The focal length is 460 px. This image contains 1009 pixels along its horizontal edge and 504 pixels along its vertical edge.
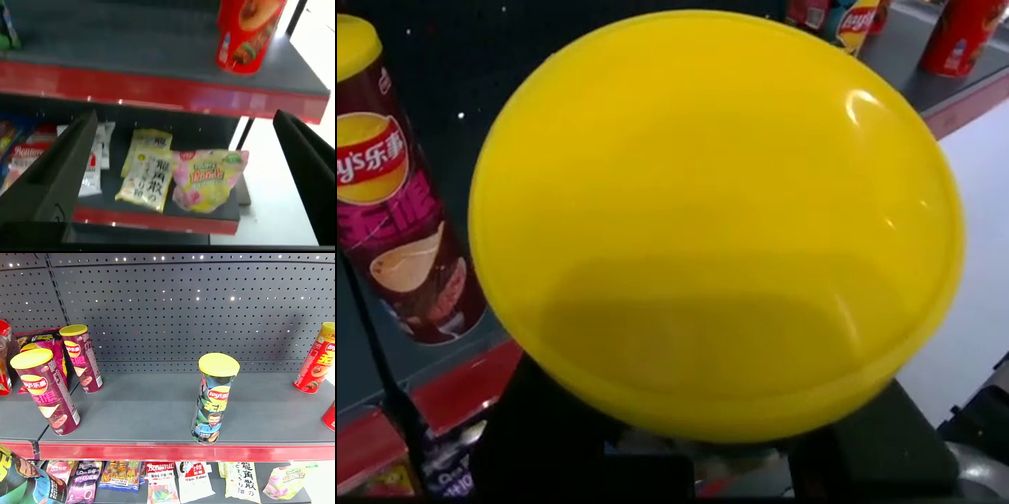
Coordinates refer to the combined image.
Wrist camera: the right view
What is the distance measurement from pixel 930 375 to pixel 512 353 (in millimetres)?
1438

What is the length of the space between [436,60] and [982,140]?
2721 mm

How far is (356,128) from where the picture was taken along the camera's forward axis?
7.87 inches

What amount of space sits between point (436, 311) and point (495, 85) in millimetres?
322

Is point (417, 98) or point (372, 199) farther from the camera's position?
point (417, 98)

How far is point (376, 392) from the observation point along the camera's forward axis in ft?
0.963

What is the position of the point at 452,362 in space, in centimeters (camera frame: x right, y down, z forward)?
(-15.5, 7.8, 30.8)

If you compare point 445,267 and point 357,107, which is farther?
point 445,267

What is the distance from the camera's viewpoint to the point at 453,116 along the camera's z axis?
50.1 centimetres

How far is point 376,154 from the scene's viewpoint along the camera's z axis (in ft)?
0.697

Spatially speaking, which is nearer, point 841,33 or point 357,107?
point 357,107

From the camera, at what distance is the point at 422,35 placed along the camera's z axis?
439 millimetres

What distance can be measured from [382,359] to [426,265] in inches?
4.42

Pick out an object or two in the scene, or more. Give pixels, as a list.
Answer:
- yellow lid (714,223)

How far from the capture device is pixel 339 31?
7.83 inches

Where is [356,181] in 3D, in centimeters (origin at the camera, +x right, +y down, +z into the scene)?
(-15.5, -3.5, 21.3)

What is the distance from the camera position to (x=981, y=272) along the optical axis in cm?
177.7

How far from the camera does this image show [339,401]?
0.944 feet
